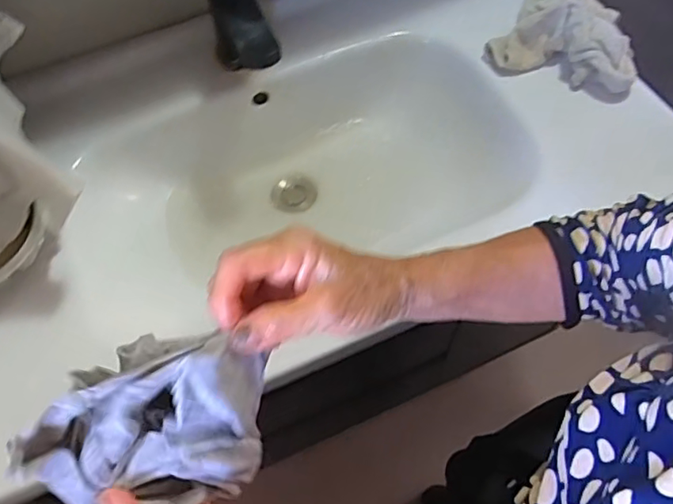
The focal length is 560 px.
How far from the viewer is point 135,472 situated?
0.305 meters

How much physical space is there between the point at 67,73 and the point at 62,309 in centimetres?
32.9

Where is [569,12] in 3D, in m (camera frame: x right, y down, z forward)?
(0.268, -0.277, 0.637)

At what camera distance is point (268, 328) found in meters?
0.300

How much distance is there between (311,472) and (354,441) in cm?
10.9

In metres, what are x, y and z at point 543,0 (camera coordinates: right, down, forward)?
(0.253, -0.310, 0.676)

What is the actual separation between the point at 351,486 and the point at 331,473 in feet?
0.162

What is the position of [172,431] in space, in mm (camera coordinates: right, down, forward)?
(-90, 97, 304)

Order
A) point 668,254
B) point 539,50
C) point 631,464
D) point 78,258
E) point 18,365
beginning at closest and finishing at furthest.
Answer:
point 631,464, point 668,254, point 18,365, point 78,258, point 539,50

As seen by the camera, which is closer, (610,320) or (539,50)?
(610,320)

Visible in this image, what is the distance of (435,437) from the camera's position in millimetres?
1204

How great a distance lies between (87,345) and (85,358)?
0.013m

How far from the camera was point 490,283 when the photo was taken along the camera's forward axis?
1.204ft

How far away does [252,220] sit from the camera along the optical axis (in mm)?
739

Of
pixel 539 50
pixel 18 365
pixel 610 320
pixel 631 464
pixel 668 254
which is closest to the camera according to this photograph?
pixel 631 464

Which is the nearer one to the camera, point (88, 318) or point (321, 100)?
point (88, 318)

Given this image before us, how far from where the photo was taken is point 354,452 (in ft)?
3.931

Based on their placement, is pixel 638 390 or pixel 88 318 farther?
pixel 88 318

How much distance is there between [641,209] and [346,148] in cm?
43.4

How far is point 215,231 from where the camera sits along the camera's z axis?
708 mm

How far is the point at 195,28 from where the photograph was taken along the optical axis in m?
0.675

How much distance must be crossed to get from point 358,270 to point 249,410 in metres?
0.101

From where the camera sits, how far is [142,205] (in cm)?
64.9
